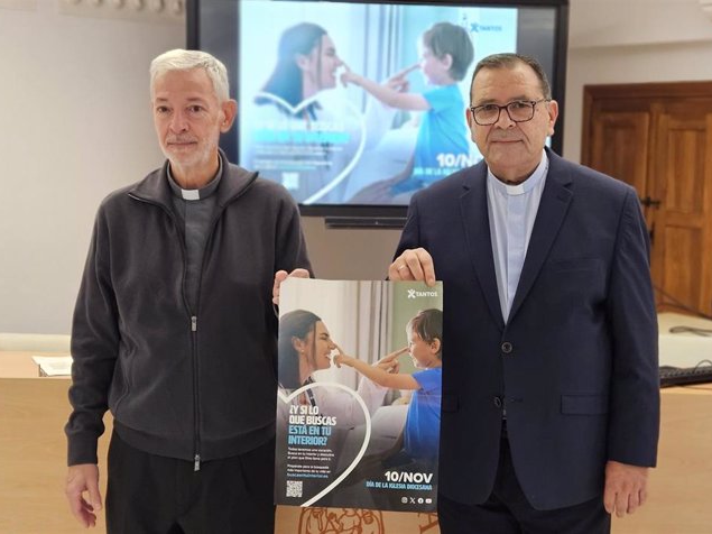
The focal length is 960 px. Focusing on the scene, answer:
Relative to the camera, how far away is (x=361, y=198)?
205 inches

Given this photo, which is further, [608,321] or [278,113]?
[278,113]

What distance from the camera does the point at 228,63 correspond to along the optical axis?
5.01m

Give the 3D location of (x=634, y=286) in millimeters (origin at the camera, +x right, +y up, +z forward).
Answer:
(565, -40, 1955)

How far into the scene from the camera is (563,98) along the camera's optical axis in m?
5.11

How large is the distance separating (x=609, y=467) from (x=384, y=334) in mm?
550

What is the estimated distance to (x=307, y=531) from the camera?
2.77 m

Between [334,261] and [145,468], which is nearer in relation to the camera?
[145,468]

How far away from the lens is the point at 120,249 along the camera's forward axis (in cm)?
210

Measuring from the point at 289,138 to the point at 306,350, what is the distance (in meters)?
3.27

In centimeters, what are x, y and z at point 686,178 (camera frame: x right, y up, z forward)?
(223, 59, 648)

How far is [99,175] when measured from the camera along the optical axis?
5300 millimetres

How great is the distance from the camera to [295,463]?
6.48 feet

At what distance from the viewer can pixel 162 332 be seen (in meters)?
2.05

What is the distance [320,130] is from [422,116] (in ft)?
1.82

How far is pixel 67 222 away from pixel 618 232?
3.88 meters

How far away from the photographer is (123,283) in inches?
82.0

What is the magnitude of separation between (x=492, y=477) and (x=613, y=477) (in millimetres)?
250

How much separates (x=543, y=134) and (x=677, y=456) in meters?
1.32

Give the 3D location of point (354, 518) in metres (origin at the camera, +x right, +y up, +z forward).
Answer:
(0.00, -0.72, 2.74)
